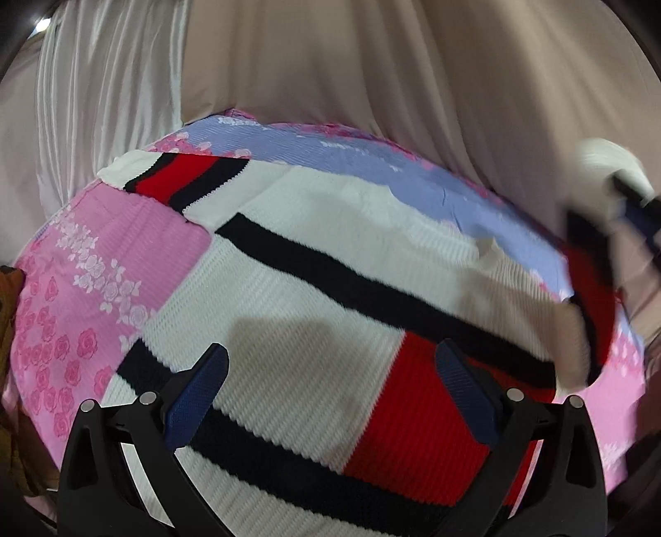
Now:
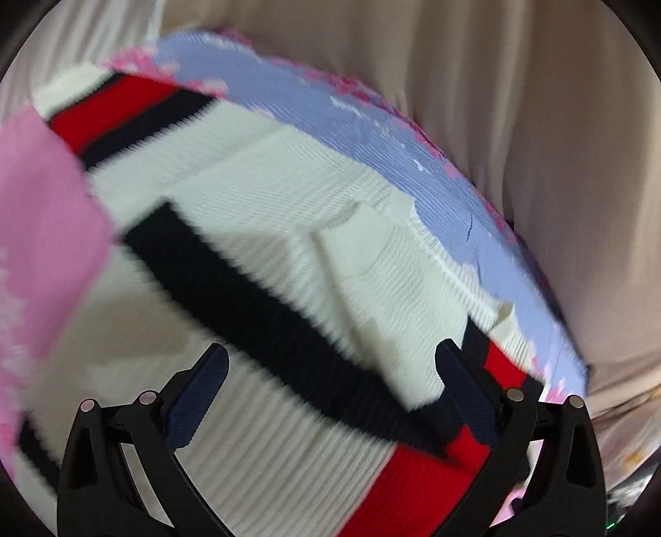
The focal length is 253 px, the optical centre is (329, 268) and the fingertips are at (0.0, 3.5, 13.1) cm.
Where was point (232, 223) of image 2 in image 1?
[279, 218]
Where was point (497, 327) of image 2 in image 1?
[481, 259]
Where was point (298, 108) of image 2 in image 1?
[300, 154]
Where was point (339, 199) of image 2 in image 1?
[337, 198]
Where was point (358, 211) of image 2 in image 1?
[350, 201]
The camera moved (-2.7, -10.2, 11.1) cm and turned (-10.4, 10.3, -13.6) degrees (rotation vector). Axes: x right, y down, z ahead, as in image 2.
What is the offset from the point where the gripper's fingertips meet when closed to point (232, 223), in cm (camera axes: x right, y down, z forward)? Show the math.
Same point in image 1: (279, 218)
Lens distortion: small
With the camera's turn undone = (279, 218) rotated by (10.4, -10.3, 13.6) degrees = (246, 147)
Shift in y = 147 − 223 = -76 px
Pixels from centre = 147 − 268 = -121 px
Depth = (focal length × move down − pixels from centre × move ahead) ÷ shift = (253 × (-10.2) − (-121) × 11.1) ÷ (-76) = (-2580.6 − (-1343.1)) ÷ (-76) = -1237.5 ÷ (-76) = 16.3 cm
Right of the camera ≈ -6.6 cm
Down from the camera ≈ -3.1 cm
From the fingertips = (right, down, depth) − fingertips = (-6.6, -3.1, 16.3) − (0.0, 3.5, 13.1) = (-6.6, -6.6, 3.2) cm
Between the fingers? no
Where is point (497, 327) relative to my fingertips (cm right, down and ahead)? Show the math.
Same point in image 1: (481, 259)
Lens distortion: too large to triangulate
Depth by eye ≈ 25.2 cm
Right of the camera ≈ 20.3 cm
Down from the camera ≈ 7.2 cm
From the fingertips = (right, down, depth) − fingertips = (20.3, 7.2, 25.2) − (0.0, 3.5, 13.1) = (20.3, 3.7, 12.1) cm
Between the fingers? no
